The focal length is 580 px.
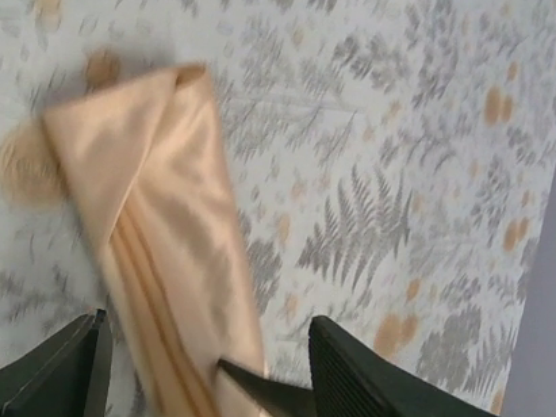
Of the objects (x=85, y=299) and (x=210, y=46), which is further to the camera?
(x=210, y=46)

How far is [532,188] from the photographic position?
2.487 feet

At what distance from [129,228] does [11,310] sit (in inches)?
2.63

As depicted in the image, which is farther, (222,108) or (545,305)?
(545,305)

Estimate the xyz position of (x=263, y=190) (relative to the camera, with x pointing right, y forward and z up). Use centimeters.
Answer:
(-1.0, 36.7, 1.1)

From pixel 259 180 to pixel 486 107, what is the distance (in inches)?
13.29

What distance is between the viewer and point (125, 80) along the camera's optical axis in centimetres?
27.2

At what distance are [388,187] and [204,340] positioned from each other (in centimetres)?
23.3

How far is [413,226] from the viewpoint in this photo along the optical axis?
531 mm

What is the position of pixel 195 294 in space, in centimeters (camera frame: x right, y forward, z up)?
(-4.5, 30.7, -4.6)

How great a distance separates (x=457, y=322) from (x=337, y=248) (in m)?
0.27

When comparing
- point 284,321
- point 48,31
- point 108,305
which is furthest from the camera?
point 284,321

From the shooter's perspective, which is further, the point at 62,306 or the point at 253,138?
the point at 253,138

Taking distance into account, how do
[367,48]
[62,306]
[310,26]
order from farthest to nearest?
[367,48], [310,26], [62,306]

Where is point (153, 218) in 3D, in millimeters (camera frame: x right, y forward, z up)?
(-63, 287, -5)

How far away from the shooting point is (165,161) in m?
0.28

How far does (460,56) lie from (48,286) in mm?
429

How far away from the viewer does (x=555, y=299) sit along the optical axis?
0.86m

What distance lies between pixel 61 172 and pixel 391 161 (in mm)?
294

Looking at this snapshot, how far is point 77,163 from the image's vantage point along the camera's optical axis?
0.26 m

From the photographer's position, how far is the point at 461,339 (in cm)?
66.2

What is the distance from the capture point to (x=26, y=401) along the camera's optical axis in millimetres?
82

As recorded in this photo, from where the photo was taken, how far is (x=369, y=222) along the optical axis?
473 mm
